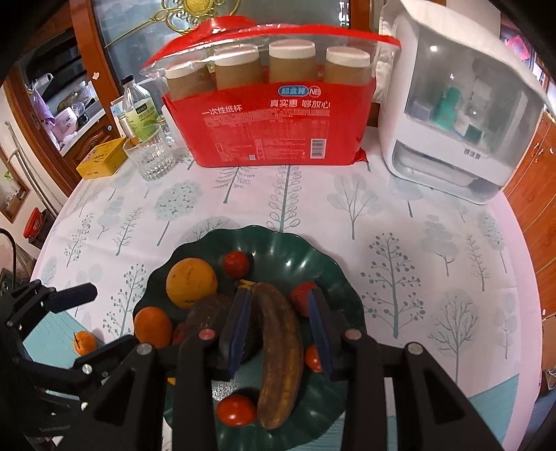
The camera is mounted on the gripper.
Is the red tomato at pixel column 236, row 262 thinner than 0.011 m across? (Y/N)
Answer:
N.
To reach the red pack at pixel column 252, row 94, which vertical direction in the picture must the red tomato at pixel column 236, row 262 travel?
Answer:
Up.
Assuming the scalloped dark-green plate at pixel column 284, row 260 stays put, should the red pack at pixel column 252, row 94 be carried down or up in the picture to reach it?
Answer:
Down.
